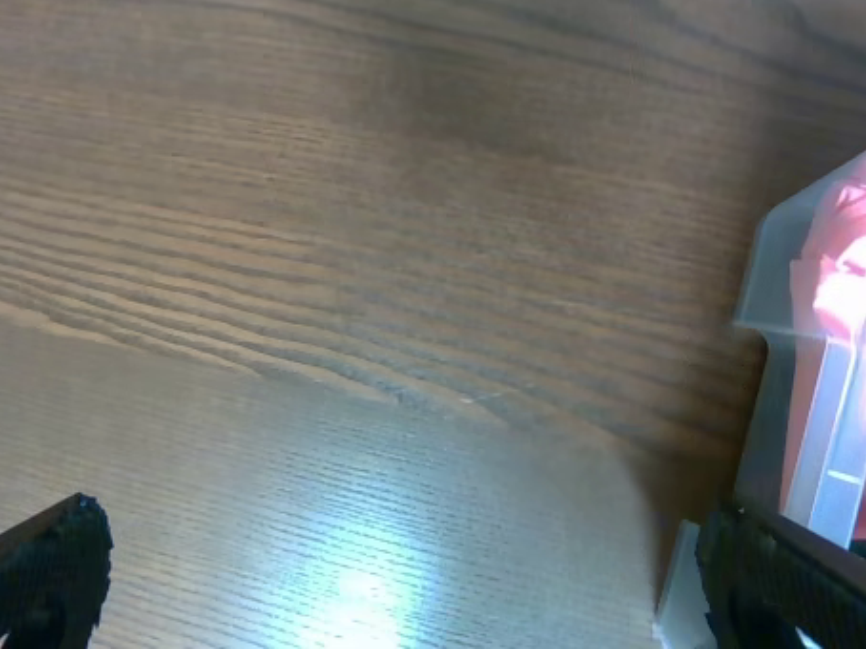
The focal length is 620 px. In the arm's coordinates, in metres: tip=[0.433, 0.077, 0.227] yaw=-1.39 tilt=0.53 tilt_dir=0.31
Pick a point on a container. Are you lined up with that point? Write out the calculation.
Container: at (819, 441)
Where the gripper would land: (421, 399)
Error right in the picture ~ 0.129 m
Error up in the picture ~ -0.001 m
Picture right, in the arm's axes = (cos(yaw), sin(yaw)) = (cos(-1.39), sin(-1.39)) = (0.180, -0.984)
Picture up, in the arm's axes = (-sin(yaw), cos(yaw)) = (0.984, 0.180)
Move = error right * picture right + error up * picture up = 0.129 * (0.180, -0.984) + (-0.001) * (0.984, 0.180) = (0.022, -0.127) m
Goal = tip + move = (0.433, 0.077) + (0.022, -0.127) = (0.455, -0.050) m
Distance to move = sqrt(0.022**2 + (-0.127)**2) = 0.129 m
Lined up (within 0.02 m)? 0.129 >= 0.02, so no
